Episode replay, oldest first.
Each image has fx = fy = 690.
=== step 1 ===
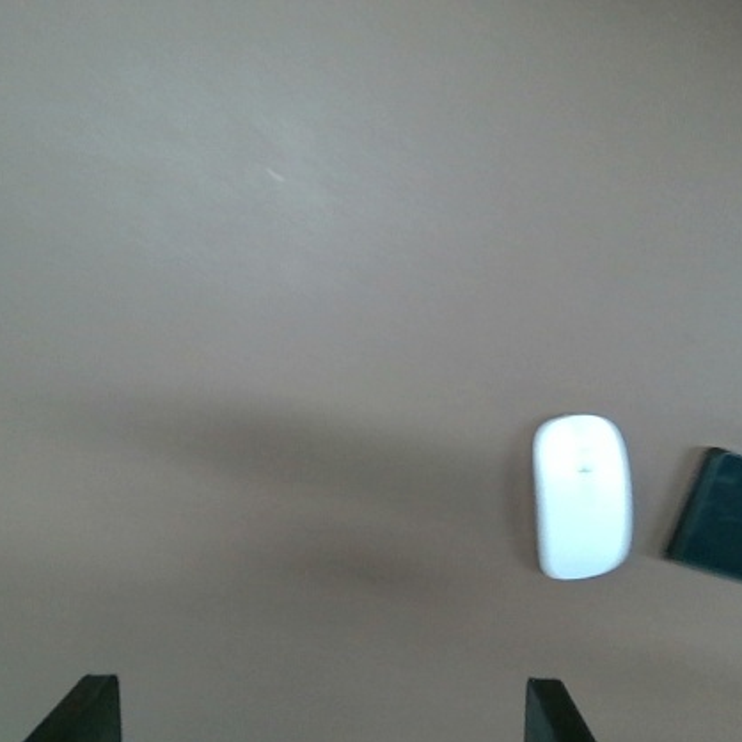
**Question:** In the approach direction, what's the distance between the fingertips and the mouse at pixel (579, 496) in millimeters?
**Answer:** 290 mm.

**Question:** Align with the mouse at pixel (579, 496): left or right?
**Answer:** Right.

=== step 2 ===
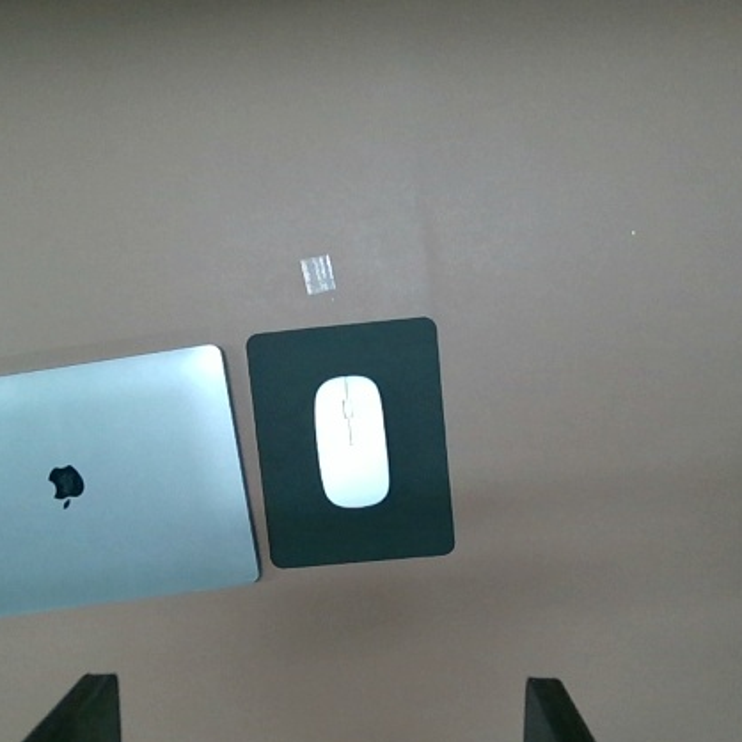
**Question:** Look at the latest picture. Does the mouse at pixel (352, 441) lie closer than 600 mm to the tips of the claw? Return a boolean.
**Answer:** True

